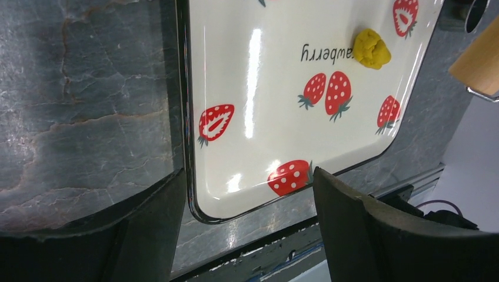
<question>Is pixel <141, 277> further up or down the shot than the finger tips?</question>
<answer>Down.</answer>
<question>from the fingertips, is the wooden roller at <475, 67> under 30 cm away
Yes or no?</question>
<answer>Yes.</answer>
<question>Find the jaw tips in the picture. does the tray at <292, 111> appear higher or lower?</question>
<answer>Higher.</answer>
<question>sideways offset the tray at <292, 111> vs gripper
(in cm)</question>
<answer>4.3 cm right.</answer>
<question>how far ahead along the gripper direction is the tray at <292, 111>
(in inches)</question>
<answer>4.6 in forward.</answer>
